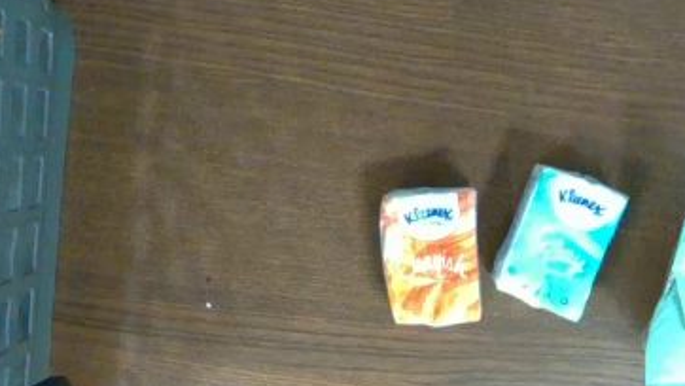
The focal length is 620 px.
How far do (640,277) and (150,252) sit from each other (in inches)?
11.79

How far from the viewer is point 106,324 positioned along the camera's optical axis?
15.63 inches

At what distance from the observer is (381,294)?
1.229 ft

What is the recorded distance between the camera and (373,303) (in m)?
0.376

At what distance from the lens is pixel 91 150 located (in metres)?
0.392

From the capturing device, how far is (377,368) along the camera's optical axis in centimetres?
37.8

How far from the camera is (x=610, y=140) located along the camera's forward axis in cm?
35.3

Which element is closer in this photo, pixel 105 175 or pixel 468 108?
pixel 468 108

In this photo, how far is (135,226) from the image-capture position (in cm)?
39.1

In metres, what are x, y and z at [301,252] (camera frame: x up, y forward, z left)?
(-0.036, 0.379, 0.024)

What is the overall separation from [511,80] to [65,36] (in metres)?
0.265

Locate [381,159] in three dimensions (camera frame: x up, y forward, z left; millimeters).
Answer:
(20, 370, -24)

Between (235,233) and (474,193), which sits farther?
(235,233)

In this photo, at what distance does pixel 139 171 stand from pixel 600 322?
0.297 m

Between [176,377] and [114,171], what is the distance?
0.134 meters

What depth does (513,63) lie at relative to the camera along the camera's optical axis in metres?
0.358

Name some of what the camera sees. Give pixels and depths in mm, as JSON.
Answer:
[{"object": "orange tissue pack", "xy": [428, 254], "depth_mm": 344}]
